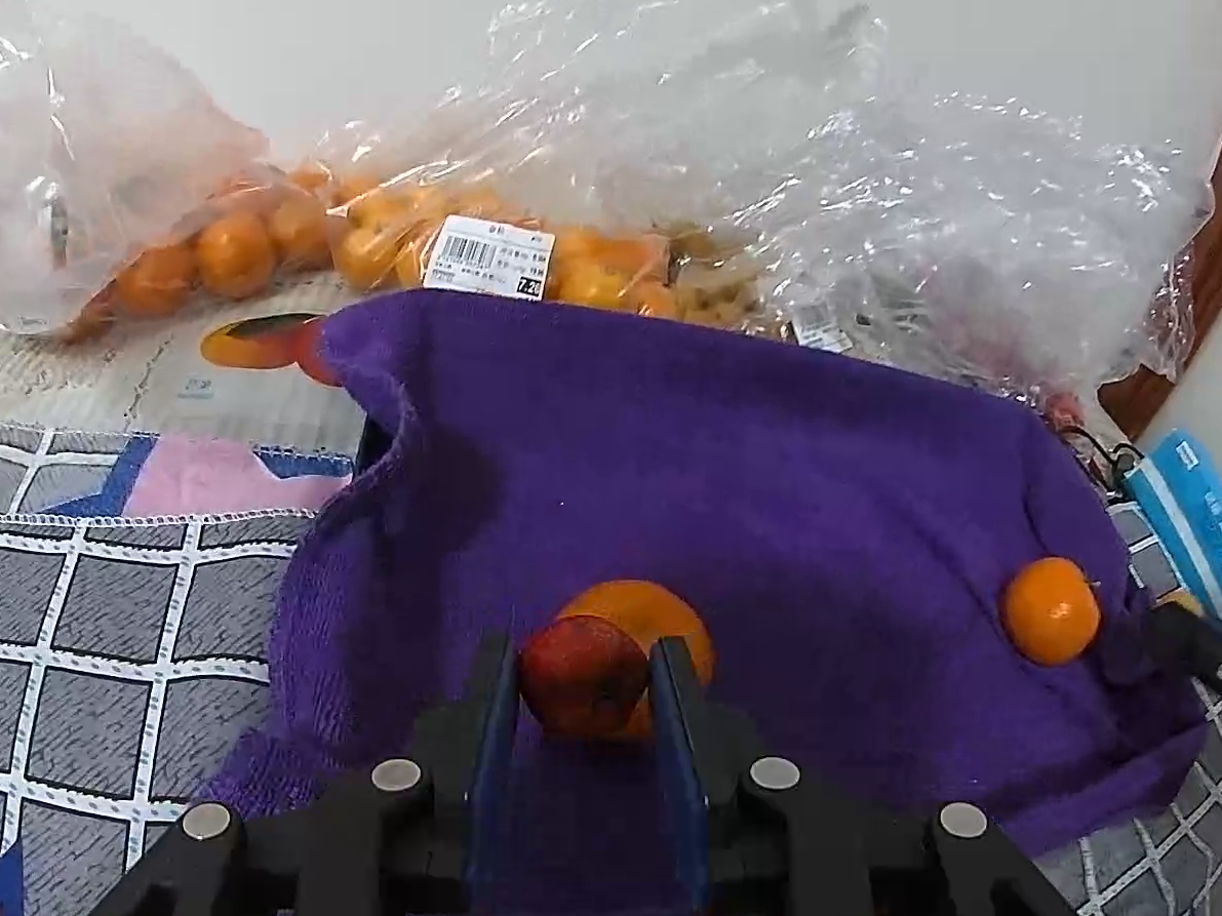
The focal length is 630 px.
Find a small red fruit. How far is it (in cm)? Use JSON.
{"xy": [583, 673], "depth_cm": 11.4}
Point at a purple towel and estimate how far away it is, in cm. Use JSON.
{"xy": [845, 516], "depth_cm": 23.6}
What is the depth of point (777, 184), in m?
0.276
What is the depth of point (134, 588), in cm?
15.0
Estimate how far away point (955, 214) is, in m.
0.243
